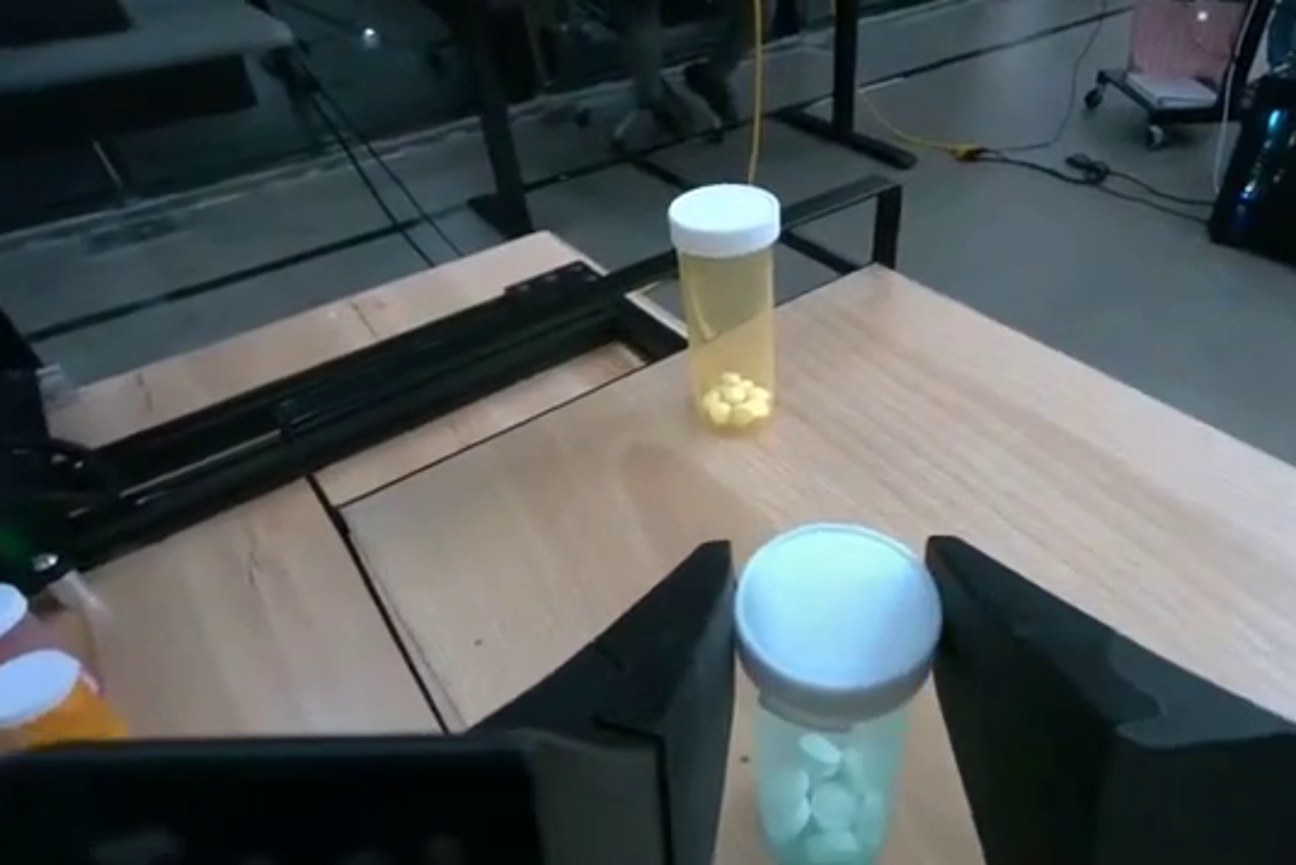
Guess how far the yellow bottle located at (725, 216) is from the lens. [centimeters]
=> Maybe 19 centimeters.
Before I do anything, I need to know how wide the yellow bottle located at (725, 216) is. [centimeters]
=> Best guess: 2 centimeters.
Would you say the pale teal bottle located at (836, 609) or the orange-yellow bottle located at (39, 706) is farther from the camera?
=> Farther: the orange-yellow bottle
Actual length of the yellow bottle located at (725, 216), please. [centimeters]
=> Around 7 centimeters long.
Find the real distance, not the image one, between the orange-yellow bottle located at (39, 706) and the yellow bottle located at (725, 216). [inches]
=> About 11 inches.
